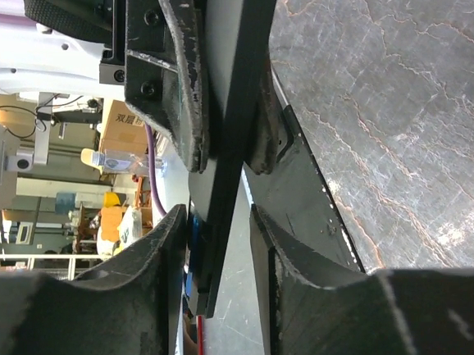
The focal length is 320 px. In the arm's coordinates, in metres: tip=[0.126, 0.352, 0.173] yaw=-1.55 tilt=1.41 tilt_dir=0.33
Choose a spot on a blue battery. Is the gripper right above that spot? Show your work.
Blue battery: pixel (198, 244)
Where the gripper would land: (428, 231)
Gap right in the image: about 0.020 m (measured parallel to the ground, though from here the point appears left of the landing spot)
Gap up in the image: about -0.019 m
Image right, in the arm's axes = (cos(yaw), sin(yaw)) = (cos(-1.55), sin(-1.55)) = (0.021, -1.000)
Image up, in the arm's axes = (-sin(yaw), cos(yaw)) = (1.000, 0.021)
Move = gap right * image right + gap up * image up = 0.020 * (0.021, -1.000) + (-0.019) * (1.000, 0.021) = (-0.019, -0.020) m
Goal = tip + move = (0.126, 0.352) + (-0.019, -0.020) = (0.107, 0.332) m
Distance to move = sqrt((-0.019)^2 + (-0.020)^2) = 0.028 m
Lined up (within 0.02 m)? 0.028 >= 0.02, so no
